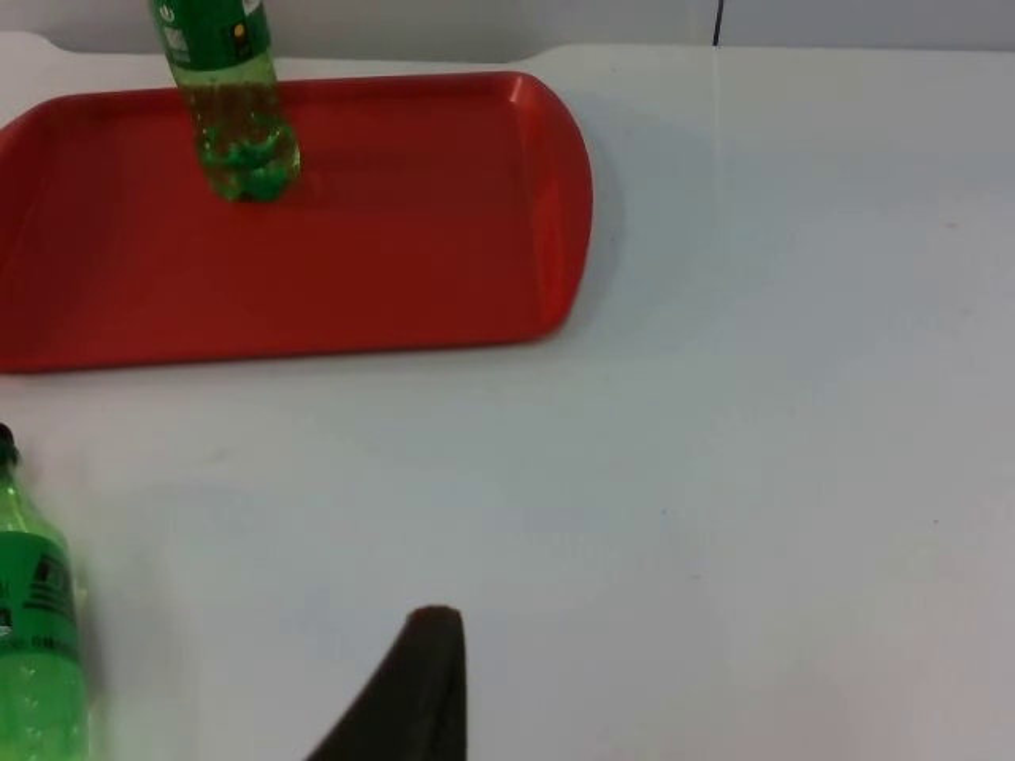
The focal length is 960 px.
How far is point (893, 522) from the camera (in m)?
0.453
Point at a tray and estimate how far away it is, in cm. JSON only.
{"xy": [397, 238], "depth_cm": 59.0}
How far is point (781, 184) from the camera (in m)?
0.613
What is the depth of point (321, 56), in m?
0.757
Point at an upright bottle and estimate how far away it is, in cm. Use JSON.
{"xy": [230, 111], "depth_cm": 57.1}
